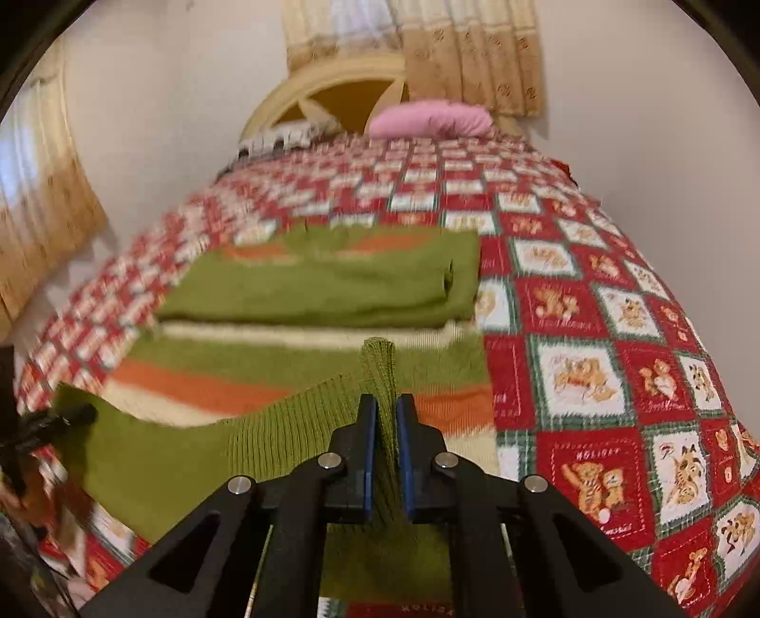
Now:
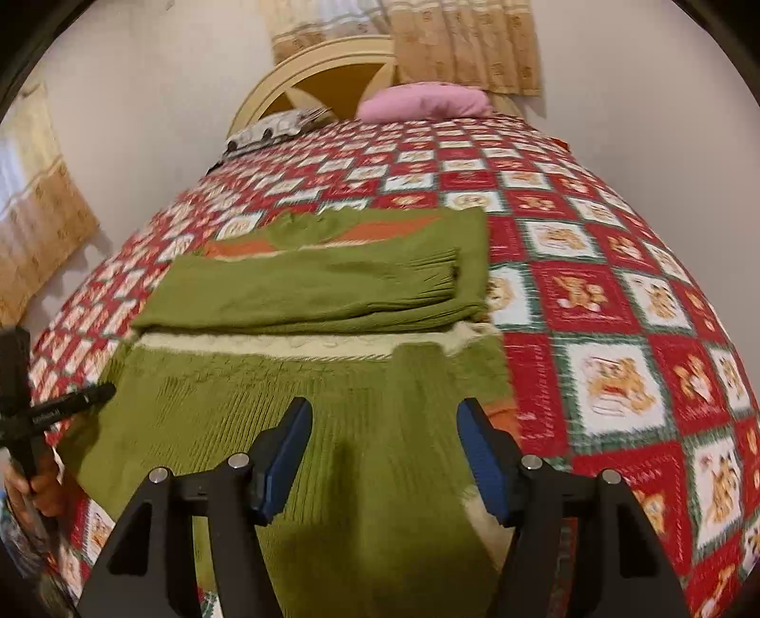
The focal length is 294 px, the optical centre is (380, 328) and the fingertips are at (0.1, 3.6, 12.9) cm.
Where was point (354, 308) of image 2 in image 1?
[362, 308]
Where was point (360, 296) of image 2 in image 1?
[367, 299]
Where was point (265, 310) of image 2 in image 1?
[284, 307]
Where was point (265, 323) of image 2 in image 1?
[283, 317]
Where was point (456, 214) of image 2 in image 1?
[452, 233]
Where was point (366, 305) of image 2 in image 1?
[372, 306]
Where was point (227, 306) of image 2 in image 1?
[248, 302]
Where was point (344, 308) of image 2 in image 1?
[353, 308]
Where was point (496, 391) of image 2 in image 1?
[474, 379]
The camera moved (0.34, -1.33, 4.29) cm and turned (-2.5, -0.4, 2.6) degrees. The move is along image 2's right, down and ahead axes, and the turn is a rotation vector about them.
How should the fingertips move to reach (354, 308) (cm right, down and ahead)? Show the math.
Same point in image 1: (362, 308)
Lens distortion: small
With the camera's turn undone = (362, 308) rotated by (2.5, 0.4, -2.6) degrees = (363, 296)
Shift in y = 296 − 308 = -12 px
Pixels from centre = 296 − 328 = -32 px
Depth = (focal length × move down − pixels from centre × move ahead) ÷ shift = (294 × (-1.33) − (-32) × 4.29) ÷ (-12) = (-391.02 − (-137.28)) ÷ (-12) = -253.74 ÷ (-12) = 21.1 cm
Right of the camera = (x − centre x) × depth ÷ focal length = (354 − 380) × 21.1 ÷ 294 = -1.9 cm
Down from the camera = (y − centre y) × depth ÷ focal length = (308 − 328) × 21.1 ÷ 294 = -1.4 cm
From the fingertips = (right, down, depth) − fingertips = (-1.9, -1.4, 21.1) − (0.1, 3.6, 12.9) = (-2.0, -5.0, 8.2) cm
Between the fingers? no
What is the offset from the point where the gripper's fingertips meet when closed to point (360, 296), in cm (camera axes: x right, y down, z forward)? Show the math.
Same point in image 1: (367, 299)
Lens distortion: small
With the camera's turn undone = (367, 299) rotated by (2.5, 0.4, -2.6) degrees = (367, 287)
Shift in y = 287 − 296 = -9 px, too small to triangulate
Depth ≈ 22.0 cm
Right of the camera = (x − centre x) × depth ÷ focal length = (360 − 380) × 22.0 ÷ 294 = -1.5 cm
Down from the camera = (y − centre y) × depth ÷ focal length = (296 − 328) × 22.0 ÷ 294 = -2.4 cm
From the fingertips = (right, down, depth) − fingertips = (-1.5, -2.4, 22.0) − (0.1, 3.6, 12.9) = (-1.6, -6.0, 9.1) cm
Between the fingers? no
